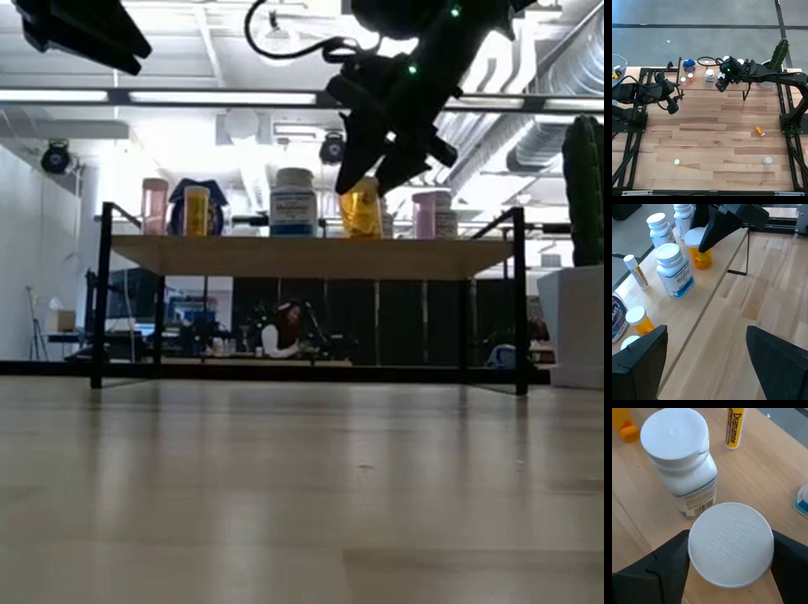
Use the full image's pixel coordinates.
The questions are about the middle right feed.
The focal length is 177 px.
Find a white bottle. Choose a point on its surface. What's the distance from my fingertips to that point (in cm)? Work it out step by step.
Where the fingertips would meet: pixel (711, 334), depth ≈ 11.0 cm
White bottle: pixel (676, 270), depth ≈ 27.8 cm
Forward = object depth - fingertip depth = 27.8 - 11.0 = 16.8 cm
Right of the fingertips ≈ -4.0 cm
Down from the fingertips ≈ -7.1 cm
Total distance = √(forward² + right² + down²) = √(16.8² + (-4.0)² + (-7.1)²) = 18.7 cm
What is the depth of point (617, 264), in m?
2.20
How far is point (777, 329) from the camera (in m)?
0.40
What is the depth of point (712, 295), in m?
0.31
